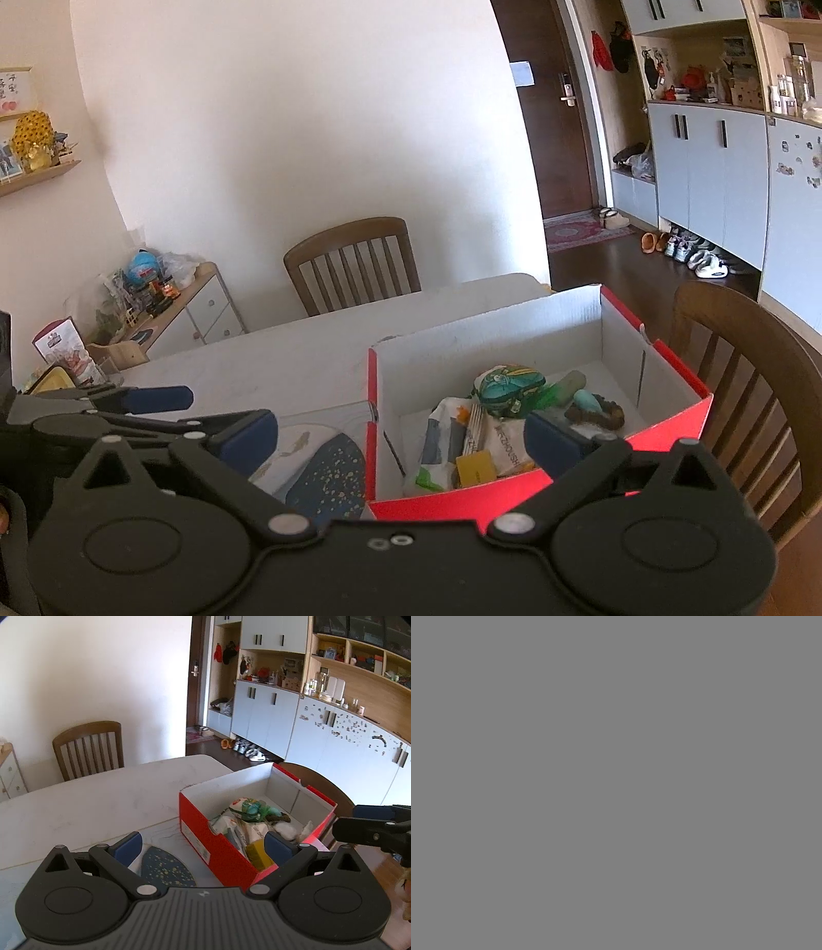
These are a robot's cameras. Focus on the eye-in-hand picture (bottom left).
Range to the desk at (90, 801) (centimetres)? Roughly is fine. 45
How much more remote from the camera is the surface at (251, 720) than the surface at (243, 874) (centimetres)? Roughly is fine. 206
Depth of the surface at (64, 799) from the viewer (centimetres)? Roughly is fine. 44
what is distance of the surface at (124, 709) to the camera
In centimetres, please. Roughly is fine. 108
Where along the depth axis is the surface at (112, 683), counting from the camera (centimetres)? Roughly is fine. 94
Less than 29 cm between the lens and the surface at (214, 811)? Yes or no? no
If you stretched a string from the surface at (112, 683) straight to the desk at (90, 801), how long would it be (centimetres)? Roughly is fine. 86
